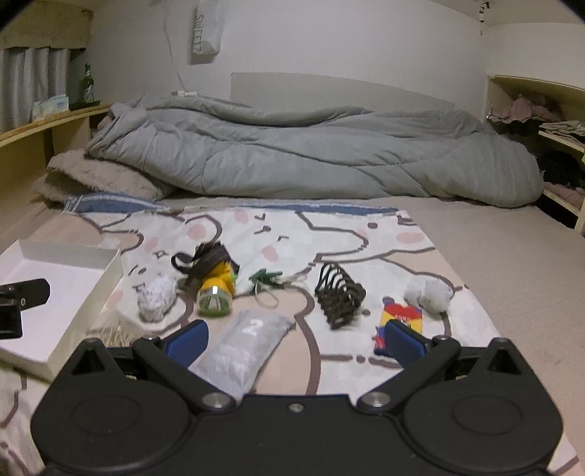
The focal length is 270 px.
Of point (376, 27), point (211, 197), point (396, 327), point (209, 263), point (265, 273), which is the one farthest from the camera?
point (376, 27)

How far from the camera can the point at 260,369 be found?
0.297 m

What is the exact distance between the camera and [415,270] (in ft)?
1.584

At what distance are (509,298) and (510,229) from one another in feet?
1.396

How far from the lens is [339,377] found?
291 mm

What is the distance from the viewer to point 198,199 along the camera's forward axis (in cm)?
77.7

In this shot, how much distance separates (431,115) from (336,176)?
26.51 inches

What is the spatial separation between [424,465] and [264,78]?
4.484ft

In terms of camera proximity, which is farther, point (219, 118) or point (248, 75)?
point (248, 75)

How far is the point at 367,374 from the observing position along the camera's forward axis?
296 millimetres

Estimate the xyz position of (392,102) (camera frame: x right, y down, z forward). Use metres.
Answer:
(0.468, -0.759, 1.151)

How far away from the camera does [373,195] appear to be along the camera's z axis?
0.819 metres

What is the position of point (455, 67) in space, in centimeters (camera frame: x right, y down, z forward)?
(85.5, -102.4, 104.3)

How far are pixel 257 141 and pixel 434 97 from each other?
3.359 feet

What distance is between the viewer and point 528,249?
1.952 feet

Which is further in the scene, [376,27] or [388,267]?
[376,27]

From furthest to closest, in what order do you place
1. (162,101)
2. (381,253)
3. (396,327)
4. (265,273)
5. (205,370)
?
(162,101) > (381,253) > (265,273) > (205,370) > (396,327)

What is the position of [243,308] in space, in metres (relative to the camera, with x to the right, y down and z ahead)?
(-0.080, 0.077, 0.388)

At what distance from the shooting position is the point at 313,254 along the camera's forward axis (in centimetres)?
52.0

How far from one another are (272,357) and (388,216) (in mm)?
473

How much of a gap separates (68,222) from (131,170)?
0.252 metres

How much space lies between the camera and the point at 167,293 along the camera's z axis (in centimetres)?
36.2

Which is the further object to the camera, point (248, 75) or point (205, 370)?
point (248, 75)
